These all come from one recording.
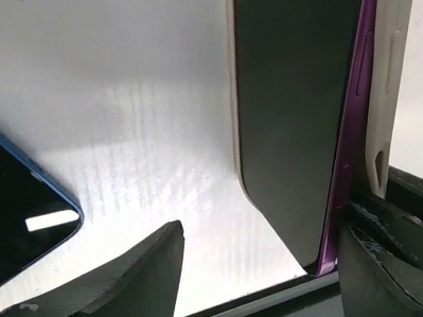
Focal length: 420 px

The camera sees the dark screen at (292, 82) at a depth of 5 inches.
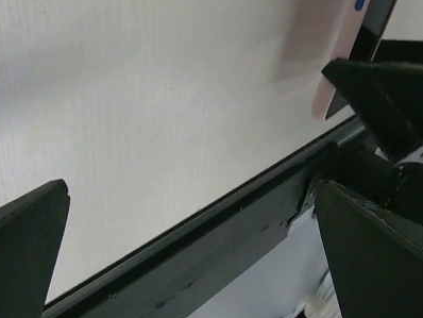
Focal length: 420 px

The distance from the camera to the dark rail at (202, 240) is 15 inches.
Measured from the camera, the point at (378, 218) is 4 inches away.
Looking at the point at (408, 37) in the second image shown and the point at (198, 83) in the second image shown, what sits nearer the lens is the point at (198, 83) in the second image shown.
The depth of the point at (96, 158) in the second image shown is 9 inches.
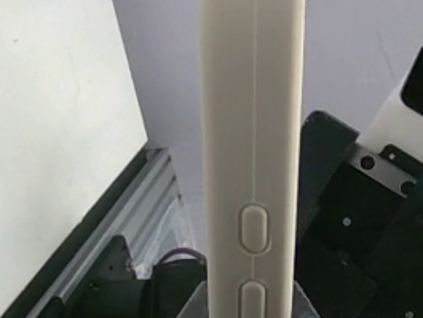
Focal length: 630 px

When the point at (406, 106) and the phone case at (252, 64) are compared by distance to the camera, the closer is the phone case at (252, 64).
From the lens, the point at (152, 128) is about 35 inches away.
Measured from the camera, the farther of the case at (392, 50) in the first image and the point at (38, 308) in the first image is the case at (392, 50) in the first image.
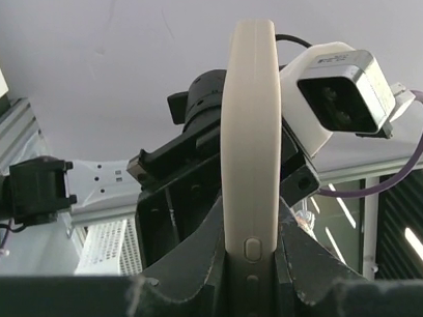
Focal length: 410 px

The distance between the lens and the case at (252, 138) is 3 inches.
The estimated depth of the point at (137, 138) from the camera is 36 inches.
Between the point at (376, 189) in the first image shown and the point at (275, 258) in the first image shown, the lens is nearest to the point at (376, 189) in the first image shown.
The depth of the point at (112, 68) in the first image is 6 inches.
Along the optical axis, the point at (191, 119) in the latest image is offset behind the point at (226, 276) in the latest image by 7 inches.
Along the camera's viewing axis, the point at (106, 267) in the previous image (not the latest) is 26 inches out.
